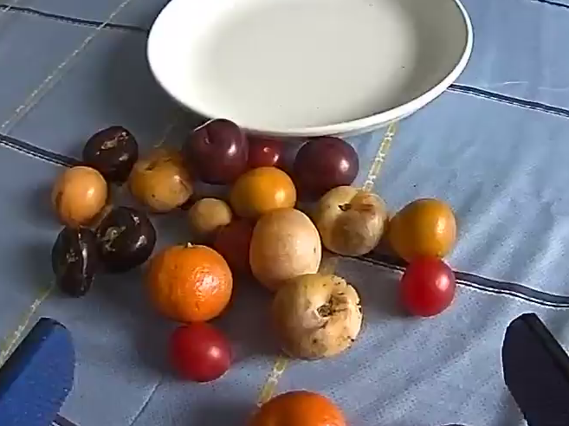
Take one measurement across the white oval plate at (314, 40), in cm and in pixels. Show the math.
Actual size ≈ 25.4 cm
Edge pixels: (147, 43), (471, 43)
Apparent size = 471 − 147 = 324 px
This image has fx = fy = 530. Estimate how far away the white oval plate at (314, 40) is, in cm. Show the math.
Depth = focal length × actual size ÷ apparent size = 530 × 25.4 ÷ 324 = 41.5 cm
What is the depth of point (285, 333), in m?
0.252
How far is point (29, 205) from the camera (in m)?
0.360
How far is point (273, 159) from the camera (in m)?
0.340
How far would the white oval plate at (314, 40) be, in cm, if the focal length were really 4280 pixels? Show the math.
Depth = focal length × actual size ÷ apparent size = 4280 × 25.4 ÷ 324 = 335.5 cm
